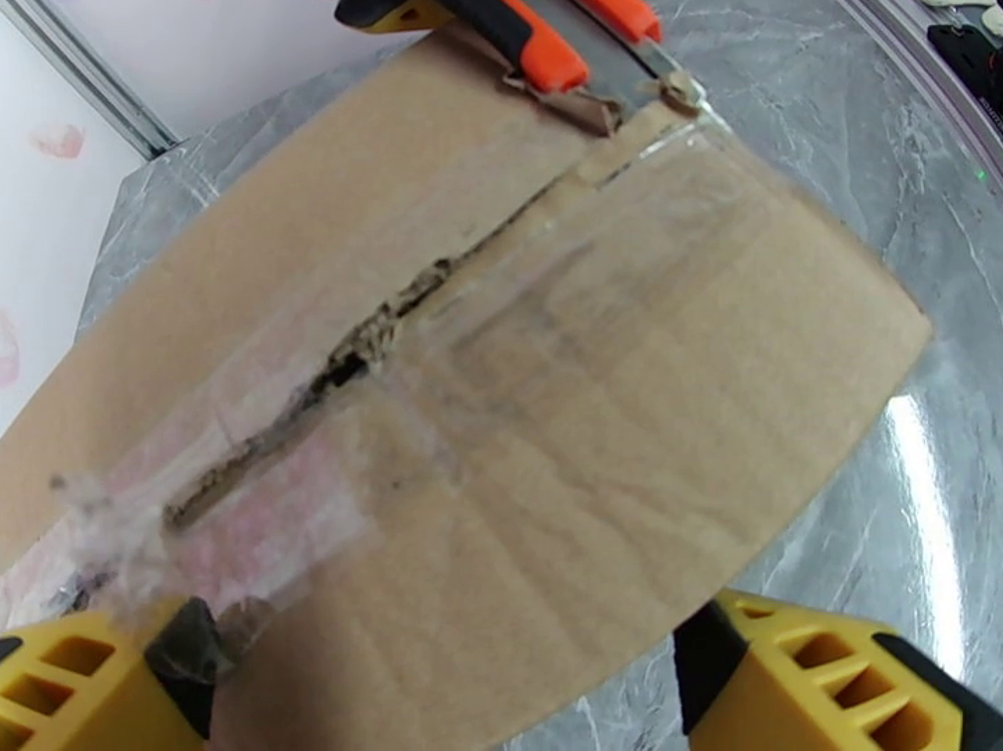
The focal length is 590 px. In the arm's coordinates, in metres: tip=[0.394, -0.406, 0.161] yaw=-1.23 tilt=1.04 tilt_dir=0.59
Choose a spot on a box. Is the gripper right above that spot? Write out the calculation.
Box: pixel (488, 376)
Spot straight below the gripper: (463, 628)
Offset right in the picture: about 0.012 m
Offset up in the picture: about 0.035 m
Picture right, in the arm's axes = (cos(yaw), sin(yaw)) = (cos(-1.23), sin(-1.23)) = (0.334, -0.942)
Picture up, in the arm's axes = (-sin(yaw), cos(yaw)) = (0.942, 0.334)
Move = offset right * picture right + offset up * picture up = 0.012 * (0.334, -0.942) + 0.035 * (0.942, 0.334) = (0.037, 0.000) m
New position = tip + move = (0.394, -0.406) + (0.037, 0.000) = (0.431, -0.406) m
Distance to move = sqrt(0.037^2 + 0.000^2) = 0.037 m
Lined up (within 0.02 m)? 0.037 >= 0.02, so no
